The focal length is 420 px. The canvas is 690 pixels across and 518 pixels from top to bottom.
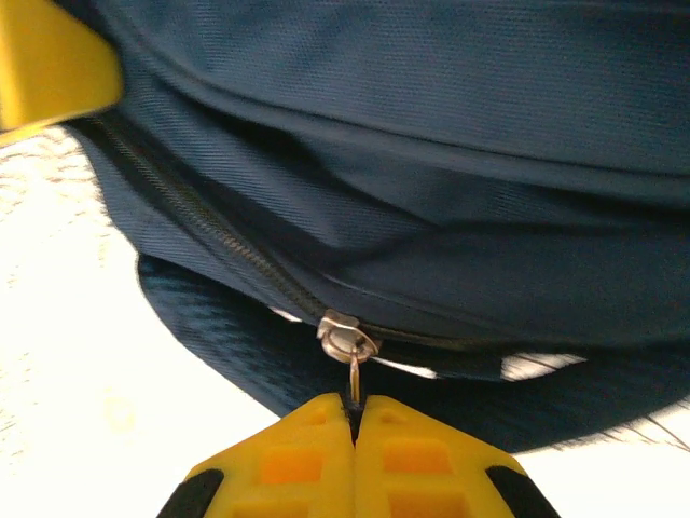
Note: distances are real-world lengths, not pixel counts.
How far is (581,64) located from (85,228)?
0.172m

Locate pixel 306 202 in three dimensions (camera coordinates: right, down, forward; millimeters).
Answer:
(-11, -14, 108)

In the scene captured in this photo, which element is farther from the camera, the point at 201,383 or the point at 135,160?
the point at 201,383

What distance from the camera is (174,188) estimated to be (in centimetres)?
11.5

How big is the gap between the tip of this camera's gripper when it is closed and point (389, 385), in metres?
0.028

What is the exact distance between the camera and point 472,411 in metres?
0.113

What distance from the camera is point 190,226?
11.6 centimetres

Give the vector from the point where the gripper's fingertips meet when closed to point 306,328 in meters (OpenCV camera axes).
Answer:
(-0.014, -0.015, 0.032)

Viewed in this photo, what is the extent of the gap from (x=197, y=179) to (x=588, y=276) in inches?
3.99

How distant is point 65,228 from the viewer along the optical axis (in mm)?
166

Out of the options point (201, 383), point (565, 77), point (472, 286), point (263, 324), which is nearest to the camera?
point (565, 77)

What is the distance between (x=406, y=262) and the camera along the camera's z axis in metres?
0.105

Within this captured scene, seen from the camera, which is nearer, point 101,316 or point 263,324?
point 263,324

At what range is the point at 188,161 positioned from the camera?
0.117 metres

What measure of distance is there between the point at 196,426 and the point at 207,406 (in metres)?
0.010

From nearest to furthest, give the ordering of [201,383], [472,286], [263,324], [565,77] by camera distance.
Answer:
1. [565,77]
2. [472,286]
3. [263,324]
4. [201,383]

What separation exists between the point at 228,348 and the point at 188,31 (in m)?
0.081

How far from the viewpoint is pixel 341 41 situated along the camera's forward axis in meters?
0.085

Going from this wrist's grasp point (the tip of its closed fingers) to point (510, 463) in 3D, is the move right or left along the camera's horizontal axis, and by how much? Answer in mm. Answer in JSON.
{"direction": "right", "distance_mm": 23}

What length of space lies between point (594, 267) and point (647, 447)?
0.293 feet

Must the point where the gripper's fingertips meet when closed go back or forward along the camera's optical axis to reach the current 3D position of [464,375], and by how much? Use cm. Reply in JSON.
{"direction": "forward", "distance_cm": 2.5}

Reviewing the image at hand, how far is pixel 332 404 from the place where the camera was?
0.086 meters

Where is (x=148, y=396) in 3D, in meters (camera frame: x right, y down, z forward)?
(-0.080, 0.055, 0.167)

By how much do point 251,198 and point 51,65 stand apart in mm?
56

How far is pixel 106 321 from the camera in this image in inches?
6.56

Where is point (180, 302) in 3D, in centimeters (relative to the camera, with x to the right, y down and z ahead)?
(-4.8, 1.3, 12.1)

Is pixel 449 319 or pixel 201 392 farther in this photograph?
pixel 201 392
